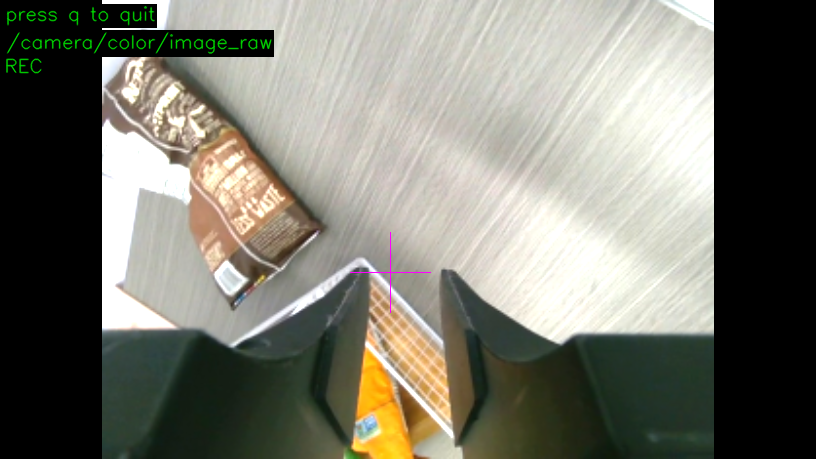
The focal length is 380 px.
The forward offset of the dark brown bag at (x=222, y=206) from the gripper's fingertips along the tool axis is 191 millimeters.
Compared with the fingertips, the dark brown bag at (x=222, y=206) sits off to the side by 198 millimeters left.
